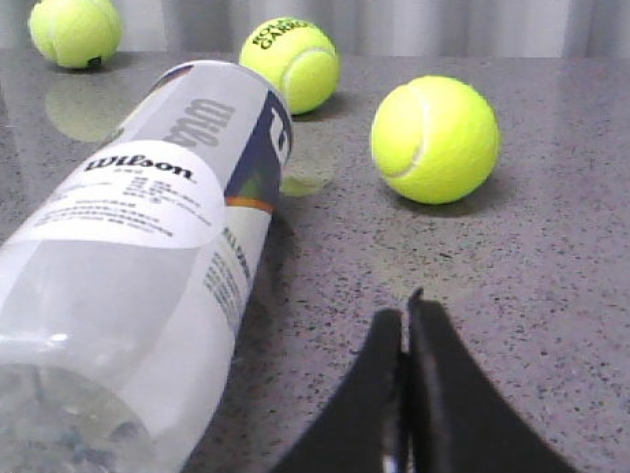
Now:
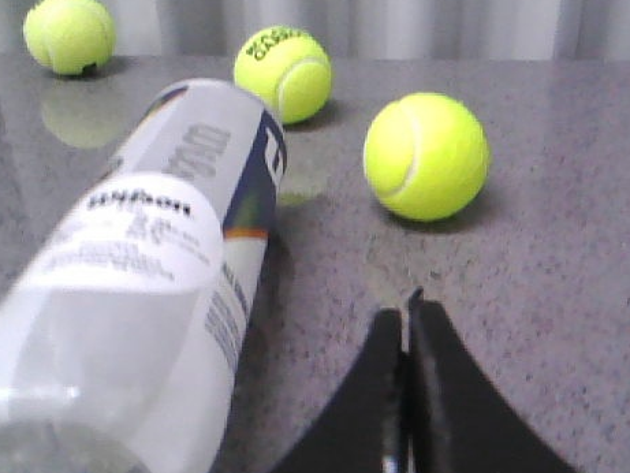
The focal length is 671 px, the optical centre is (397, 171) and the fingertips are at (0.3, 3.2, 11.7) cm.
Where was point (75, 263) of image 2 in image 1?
[69, 217]
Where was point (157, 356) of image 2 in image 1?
[153, 307]
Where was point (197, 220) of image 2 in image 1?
[198, 184]
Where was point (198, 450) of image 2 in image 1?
[195, 403]
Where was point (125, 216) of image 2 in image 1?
[123, 177]
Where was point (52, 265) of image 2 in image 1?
[45, 219]
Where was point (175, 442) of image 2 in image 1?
[170, 393]
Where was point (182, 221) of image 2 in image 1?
[183, 183]
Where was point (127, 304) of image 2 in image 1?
[122, 255]
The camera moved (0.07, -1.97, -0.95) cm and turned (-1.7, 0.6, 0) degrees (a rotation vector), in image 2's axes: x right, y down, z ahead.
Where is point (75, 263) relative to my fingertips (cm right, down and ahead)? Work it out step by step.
In image 1: (69, 217)
Lens distortion: small
Without the rotation = (69, 217) rotated by (1.7, -0.6, 0) degrees = (61, 197)
Shift in y = 197 − 263 = -66 px
Pixels from centre = 197 − 171 = 26 px
Depth = (focal length × move down − pixels from centre × move ahead) ÷ shift = (671 × (-1.97) − 26 × (-0.95)) ÷ (-66) = (-1321.87 − (-24.7)) ÷ (-66) = -1297.17 ÷ (-66) = 19.7 cm
Right of the camera ≈ -9.3 cm
Down from the camera ≈ 2.7 cm
Offset = (right, down, depth) − fingertips = (-9.3, 2.7, 19.7) − (0.3, 3.2, 11.7) = (-9.6, -0.5, 8.0) cm
Between the fingers? no
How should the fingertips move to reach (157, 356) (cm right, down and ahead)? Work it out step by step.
In image 1: (153, 307)
Lens distortion: small
Without the rotation = (153, 307) rotated by (1.7, -0.6, 0) degrees = (146, 287)
Shift in y = 287 − 356 = -69 px
Pixels from centre = 287 − 171 = 116 px
Depth = (focal length × move down − pixels from centre × move ahead) ÷ shift = (671 × (-1.97) − 116 × (-0.95)) ÷ (-69) = (-1321.87 − (-110.2)) ÷ (-69) = -1211.67 ÷ (-69) = 17.6 cm
Right of the camera = (x − centre x) × depth ÷ focal length = (157 − 397) × 17.6 ÷ 671 = -6.3 cm
Down from the camera = (y − centre y) × depth ÷ focal length = (356 − 171) × 17.6 ÷ 671 = 4.9 cm
Offset = (right, down, depth) − fingertips = (-6.3, 4.9, 17.6) − (0.3, 3.2, 11.7) = (-6.6, 1.7, 5.9) cm
Between the fingers? no
